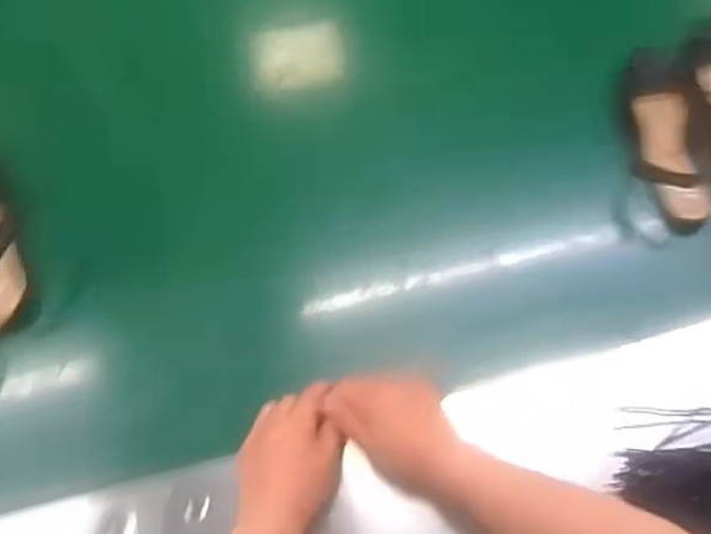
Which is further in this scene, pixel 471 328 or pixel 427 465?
pixel 471 328

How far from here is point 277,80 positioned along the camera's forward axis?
1.423m

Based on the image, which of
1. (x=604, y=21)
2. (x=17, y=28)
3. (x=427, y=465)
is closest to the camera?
(x=427, y=465)

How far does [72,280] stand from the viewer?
4.556ft

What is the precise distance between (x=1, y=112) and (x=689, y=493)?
1229 millimetres

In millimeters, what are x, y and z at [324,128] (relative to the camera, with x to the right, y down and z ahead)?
(-57, -278, 1435)

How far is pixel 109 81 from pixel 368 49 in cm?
46.2

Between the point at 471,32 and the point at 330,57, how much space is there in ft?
0.934

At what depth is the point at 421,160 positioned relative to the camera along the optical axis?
1398 mm

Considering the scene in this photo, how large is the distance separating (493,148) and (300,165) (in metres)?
0.386

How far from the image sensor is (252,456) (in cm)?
61.4

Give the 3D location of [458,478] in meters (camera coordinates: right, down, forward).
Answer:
(0.076, 0.152, 0.524)

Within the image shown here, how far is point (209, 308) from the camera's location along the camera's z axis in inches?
57.10

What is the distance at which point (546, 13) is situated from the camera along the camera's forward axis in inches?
47.21

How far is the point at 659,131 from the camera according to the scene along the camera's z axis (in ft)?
2.356

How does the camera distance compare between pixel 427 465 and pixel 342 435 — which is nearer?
pixel 427 465

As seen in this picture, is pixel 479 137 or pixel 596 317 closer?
pixel 596 317

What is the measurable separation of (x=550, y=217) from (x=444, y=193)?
22.3 cm

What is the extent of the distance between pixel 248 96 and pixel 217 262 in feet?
1.070

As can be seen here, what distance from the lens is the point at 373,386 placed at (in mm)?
630

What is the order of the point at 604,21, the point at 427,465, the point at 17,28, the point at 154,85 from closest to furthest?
the point at 427,465 → the point at 604,21 → the point at 17,28 → the point at 154,85

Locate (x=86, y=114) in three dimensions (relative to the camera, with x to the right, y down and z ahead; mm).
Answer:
(-459, -271, 1338)

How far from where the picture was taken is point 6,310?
29.87 inches
